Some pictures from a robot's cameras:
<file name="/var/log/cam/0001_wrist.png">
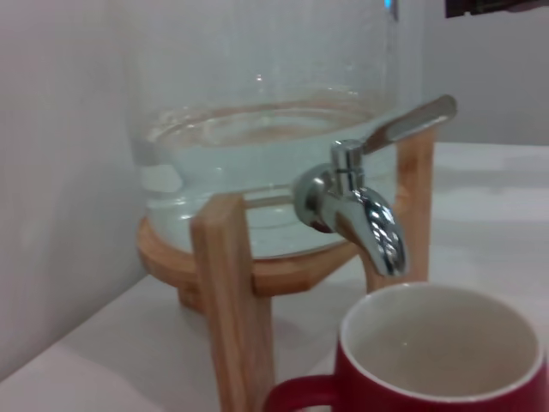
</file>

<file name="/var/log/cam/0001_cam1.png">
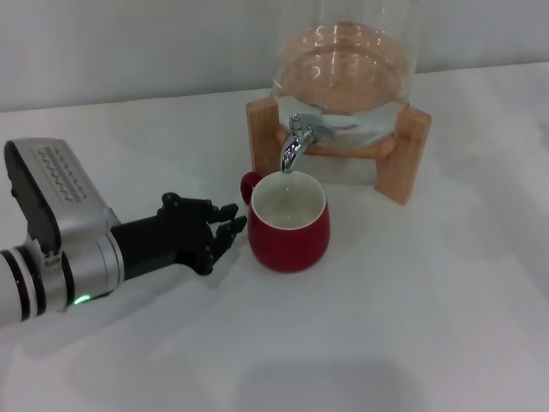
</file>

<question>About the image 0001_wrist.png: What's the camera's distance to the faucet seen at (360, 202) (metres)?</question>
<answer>0.216</answer>
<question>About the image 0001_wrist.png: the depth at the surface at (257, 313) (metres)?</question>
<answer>0.254</answer>
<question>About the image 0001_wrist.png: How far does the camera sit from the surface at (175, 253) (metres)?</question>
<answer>0.271</answer>
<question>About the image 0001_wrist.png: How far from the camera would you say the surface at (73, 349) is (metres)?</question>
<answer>0.373</answer>
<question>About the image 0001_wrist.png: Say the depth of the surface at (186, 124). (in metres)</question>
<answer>0.271</answer>
